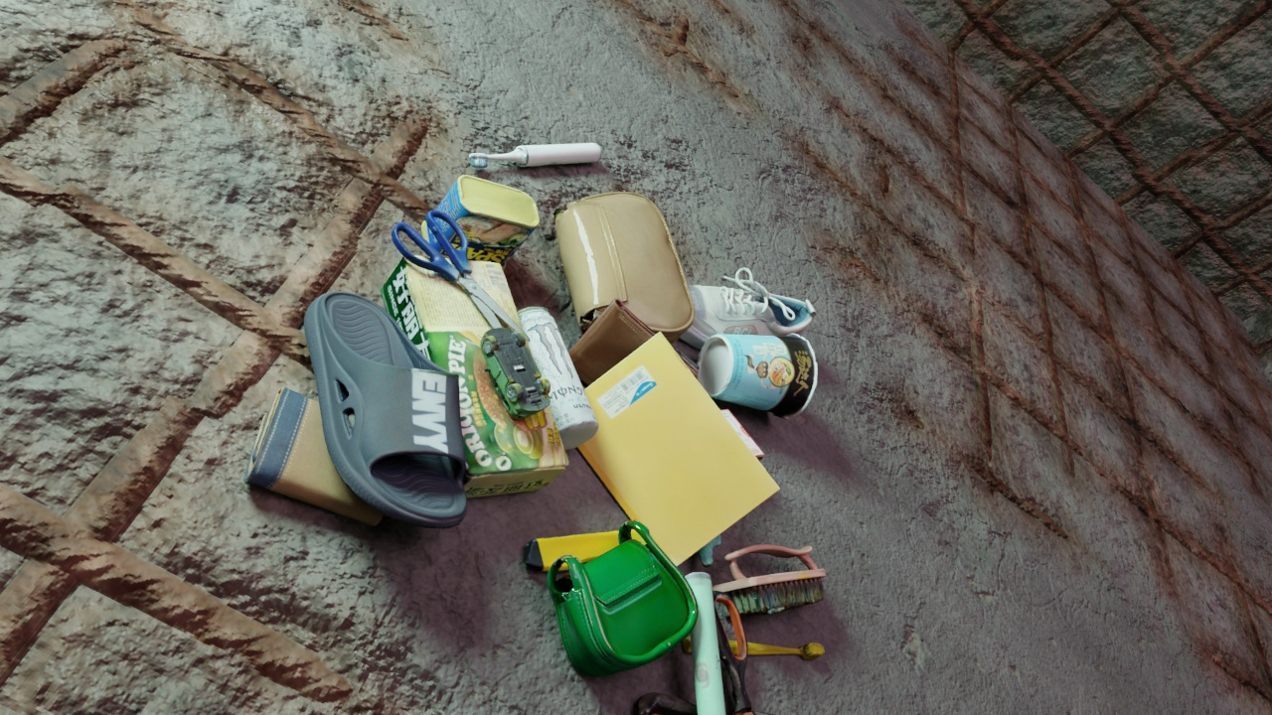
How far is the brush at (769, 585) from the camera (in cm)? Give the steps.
Edge pixels: (713, 587), (822, 581)
True size parallel to the image plane ≈ 11.9 cm
Size in the image = √((822 − 713)² + (587 − 581)²) = 109 px
Focal length ≈ 910 px
Depth = focal length × true size / size in the image = 910 × 11.9 / 109 = 99.3 cm
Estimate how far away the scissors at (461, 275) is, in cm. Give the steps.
Edge pixels: (392, 232), (525, 336)
True size parallel to the image plane ≈ 16.7 cm
Size in the image = √((525 − 392)² + (336 − 232)²) = 169 px
Depth = focal length × true size / size in the image = 910 × 16.7 / 169 = 89.9 cm
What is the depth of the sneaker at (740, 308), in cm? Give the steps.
Edge pixels: (681, 335), (813, 315)
True size parallel to the image plane ≈ 17.6 cm
Size in the image = √((813 − 681)² + (335 − 315)²) = 134 px
Depth = focal length × true size / size in the image = 910 × 17.6 / 134 = 119.5 cm
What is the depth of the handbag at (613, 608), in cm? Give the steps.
Edge pixels: (562, 641), (684, 576)
True size parallel to the image plane ≈ 12.8 cm
Size in the image = √((684 − 562)² + (641 − 576)²) = 138 px
Depth = focal length × true size / size in the image = 910 × 12.8 / 138 = 84.4 cm
